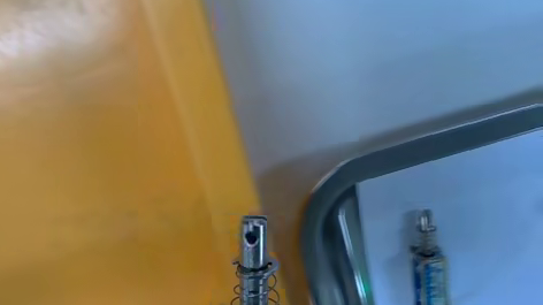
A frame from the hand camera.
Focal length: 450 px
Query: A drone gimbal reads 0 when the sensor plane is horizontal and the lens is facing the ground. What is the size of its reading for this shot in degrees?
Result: 16
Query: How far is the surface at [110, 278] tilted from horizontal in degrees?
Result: 0
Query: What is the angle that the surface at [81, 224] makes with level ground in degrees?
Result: 1
